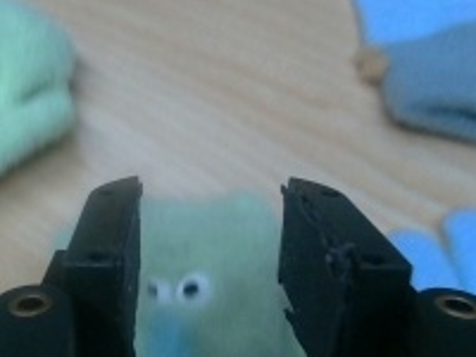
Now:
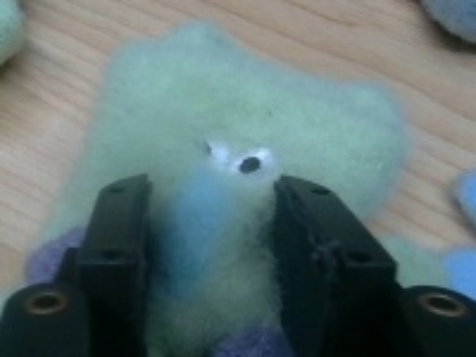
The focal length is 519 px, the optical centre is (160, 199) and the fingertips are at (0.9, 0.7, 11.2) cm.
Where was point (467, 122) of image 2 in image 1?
[404, 190]
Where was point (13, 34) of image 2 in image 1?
[66, 118]
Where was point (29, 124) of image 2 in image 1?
[78, 183]
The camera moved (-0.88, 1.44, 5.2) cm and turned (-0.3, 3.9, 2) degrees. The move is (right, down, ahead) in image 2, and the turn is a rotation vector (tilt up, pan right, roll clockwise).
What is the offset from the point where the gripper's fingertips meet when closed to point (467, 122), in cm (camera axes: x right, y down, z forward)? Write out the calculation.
Same point in image 1: (404, 190)
Lens distortion: small
With the camera's turn undone = (404, 190) rotated by (0.3, -3.9, -2) degrees = (362, 180)
Parallax in x = 362 - 467 = -105 px
Pixels from centre = 362 - 160 = 202 px
Depth = (focal length * move right - pixels from centre * move ahead) / parallax = (519 * (-0.88) - 202 * 5.2) / (-105) = (-456.72 - 1050.4) / (-105) = -1507.12 / (-105) = 14.4 cm
Right of the camera = (x - centre x) * depth / focal length = (467 - 160) * 14.4 / 519 = 8.5 cm
Down from the camera = (y - centre y) * depth / focal length = (122 - 199) * 14.4 / 519 = -2.1 cm
Offset = (right, down, depth) - fingertips = (8.5, -2.1, 14.4) - (0.9, 0.7, 11.2) = (7.6, -2.8, 3.2) cm
Between the fingers? no
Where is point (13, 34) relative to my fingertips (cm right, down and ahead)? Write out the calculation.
Same point in image 1: (66, 118)
Lens distortion: small
With the camera's turn undone = (66, 118) rotated by (0.3, -3.9, -2) degrees = (26, 118)
Parallax in y = 118 - 34 = 84 px
Pixels from centre = 118 - 199 = -81 px
Depth = (focal length * move down - pixels from centre * move ahead) / parallax = (519 * 1.44 - (-81) * 5.2) / 84 = (747.36 - (-421.2)) / 84 = 1168.56 / 84 = 13.9 cm
Right of the camera = (x - centre x) * depth / focal length = (13 - 160) * 13.9 / 519 = -3.9 cm
Down from the camera = (y - centre y) * depth / focal length = (34 - 199) * 13.9 / 519 = -4.4 cm
Offset = (right, down, depth) - fingertips = (-3.9, -4.4, 13.9) - (0.9, 0.7, 11.2) = (-4.8, -5.1, 2.7) cm
Between the fingers? no
